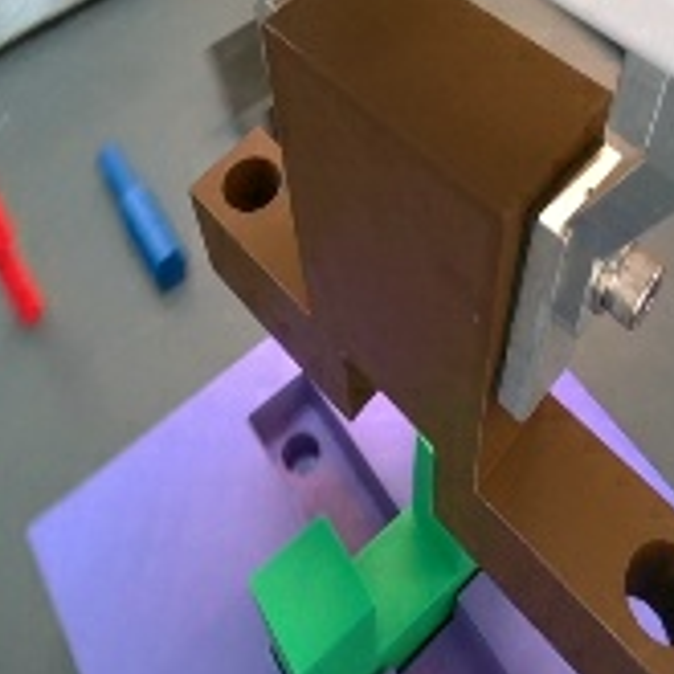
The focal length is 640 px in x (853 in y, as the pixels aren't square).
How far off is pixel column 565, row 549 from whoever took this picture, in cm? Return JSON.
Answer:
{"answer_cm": 16.0}
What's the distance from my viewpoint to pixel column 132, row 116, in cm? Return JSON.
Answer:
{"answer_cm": 49.0}
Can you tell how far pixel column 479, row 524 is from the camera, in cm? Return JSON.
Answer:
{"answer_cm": 17.7}
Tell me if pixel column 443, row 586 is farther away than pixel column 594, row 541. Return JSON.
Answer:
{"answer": true}
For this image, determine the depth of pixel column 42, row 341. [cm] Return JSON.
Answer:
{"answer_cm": 39.8}
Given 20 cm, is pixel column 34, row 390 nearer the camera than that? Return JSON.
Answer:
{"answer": false}
